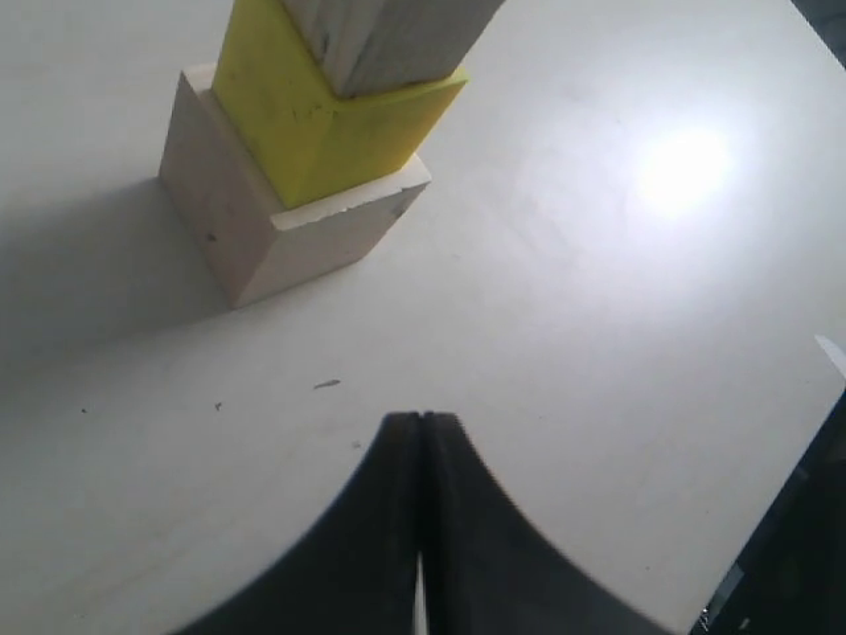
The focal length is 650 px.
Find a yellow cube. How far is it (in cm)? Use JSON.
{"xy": [319, 144], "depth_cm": 21.8}
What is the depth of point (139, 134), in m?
0.324
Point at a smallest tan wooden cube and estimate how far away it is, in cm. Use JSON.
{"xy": [262, 248], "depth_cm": 26.0}
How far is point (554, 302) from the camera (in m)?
0.405
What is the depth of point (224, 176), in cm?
26.5
